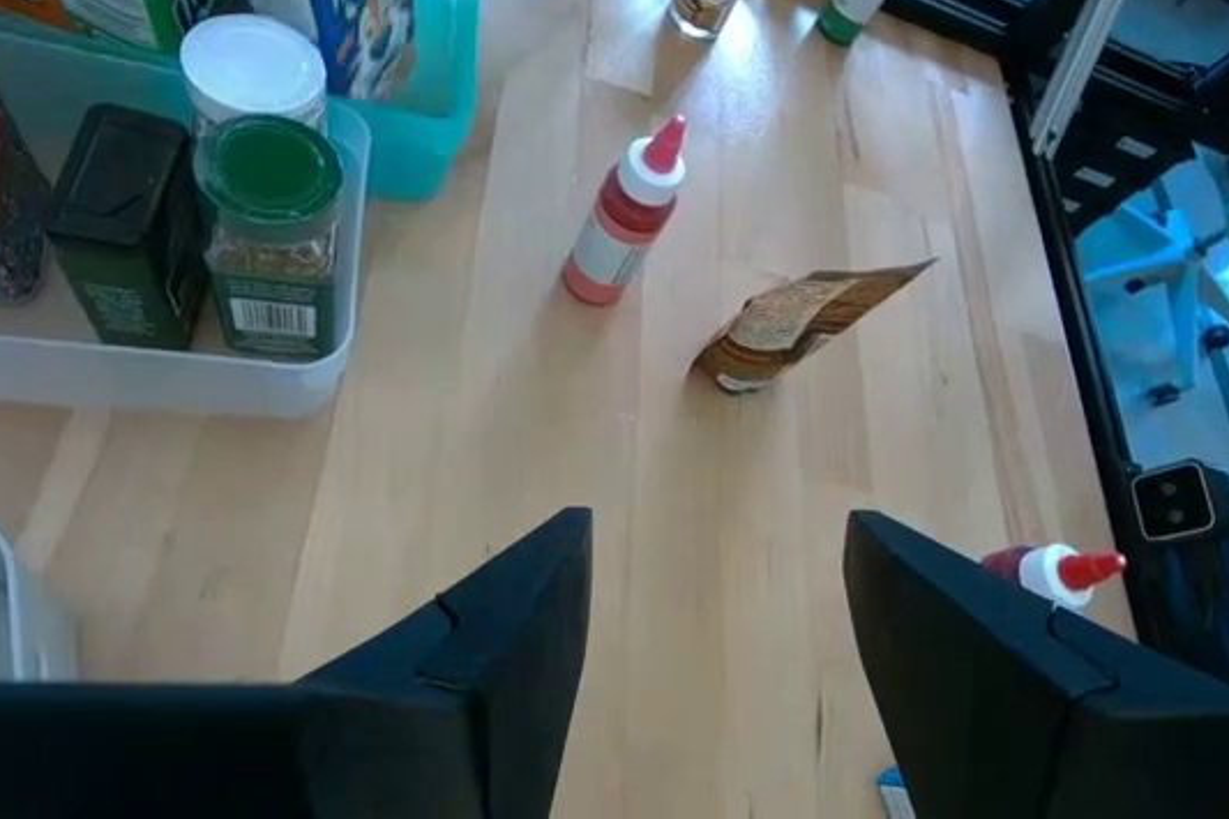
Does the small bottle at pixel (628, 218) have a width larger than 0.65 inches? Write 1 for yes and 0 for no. 1
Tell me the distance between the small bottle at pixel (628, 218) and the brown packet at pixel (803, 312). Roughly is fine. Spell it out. Four inches.
